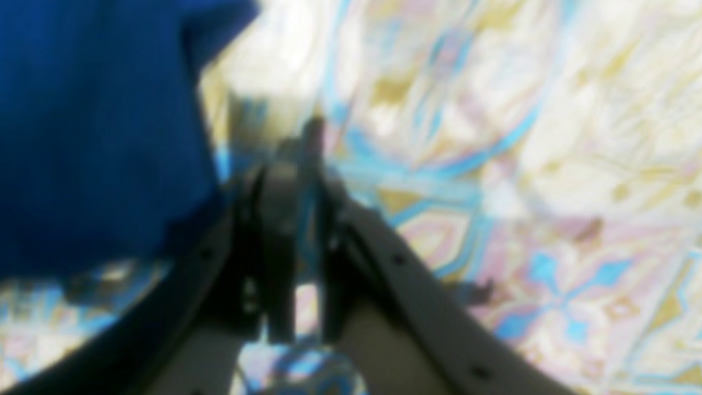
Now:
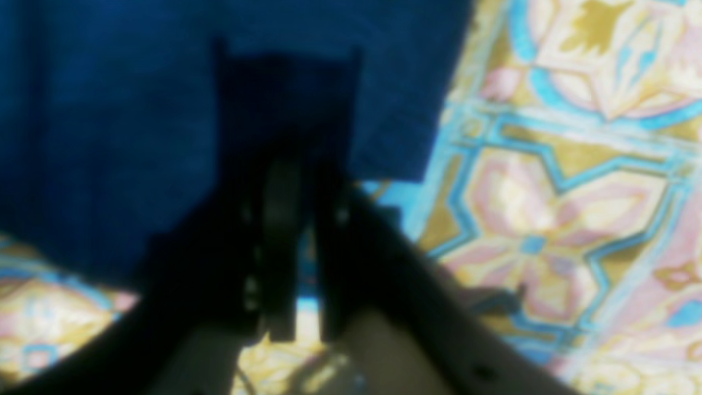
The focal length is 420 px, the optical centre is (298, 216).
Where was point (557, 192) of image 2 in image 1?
hidden
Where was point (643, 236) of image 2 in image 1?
[457, 264]
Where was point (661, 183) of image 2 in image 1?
[464, 220]
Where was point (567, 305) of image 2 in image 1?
hidden
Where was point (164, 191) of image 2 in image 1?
[27, 247]
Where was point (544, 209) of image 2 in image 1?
hidden
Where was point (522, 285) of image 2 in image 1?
hidden
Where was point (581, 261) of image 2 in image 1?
hidden
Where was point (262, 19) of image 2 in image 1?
[95, 105]
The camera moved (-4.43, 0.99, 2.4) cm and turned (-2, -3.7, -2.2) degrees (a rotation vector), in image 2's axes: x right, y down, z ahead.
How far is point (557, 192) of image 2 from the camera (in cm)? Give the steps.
In image 1: hidden, so can't triangulate
Depth ~ 14.2 cm
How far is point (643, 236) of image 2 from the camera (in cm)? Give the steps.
In image 1: (457, 264)
Lens distortion: small
With the camera's turn undone = (457, 264) rotated by (2, 3.7, 2.2) degrees = (486, 257)
Shift in x = 486 - 643 = -157 px
Pixels from centre = 486 - 298 = 188 px
Depth = (focal length * move right - pixels from centre * move ahead) / shift = (420 * (-4.43) - 188 * 2.4) / (-157) = (-1860.6 - 451.2) / (-157) = -2311.8 / (-157) = 14.7 cm
